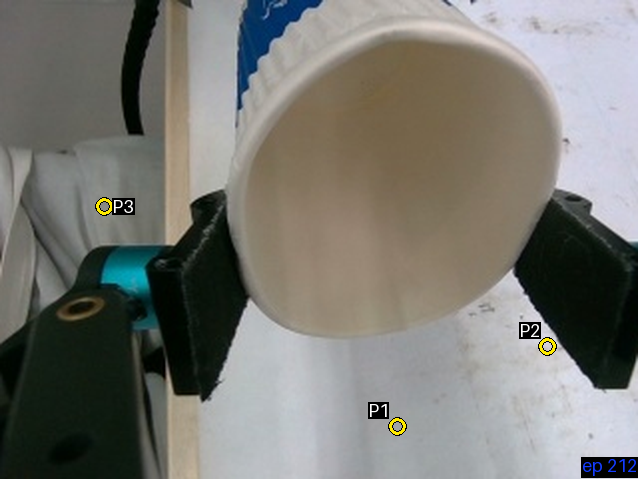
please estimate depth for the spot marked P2 9.2 in
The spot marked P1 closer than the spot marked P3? Yes
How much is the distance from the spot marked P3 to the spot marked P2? 13.5 in
